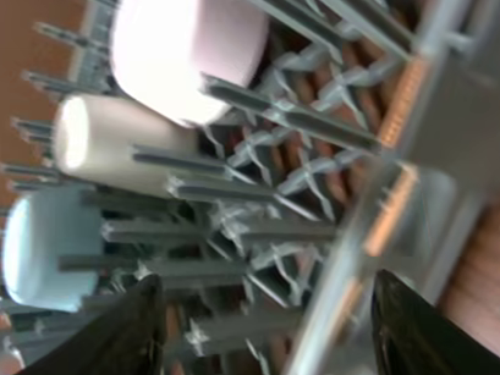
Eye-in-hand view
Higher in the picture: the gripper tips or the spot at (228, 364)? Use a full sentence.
The gripper tips are higher in the picture.
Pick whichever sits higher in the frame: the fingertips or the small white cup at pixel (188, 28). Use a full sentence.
In the frame, the small white cup at pixel (188, 28) appears higher than the fingertips.
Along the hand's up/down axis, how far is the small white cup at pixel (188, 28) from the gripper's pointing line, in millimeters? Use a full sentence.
In the gripper frame, the vertical correction needed to align with the small white cup at pixel (188, 28) is 48 mm up.
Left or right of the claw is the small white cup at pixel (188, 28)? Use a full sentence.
The small white cup at pixel (188, 28) lies to the gripper's left.
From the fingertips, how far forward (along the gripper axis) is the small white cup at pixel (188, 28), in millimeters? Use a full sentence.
Measured along the approach axis, the fingertips are short of the small white cup at pixel (188, 28) by 151 mm.
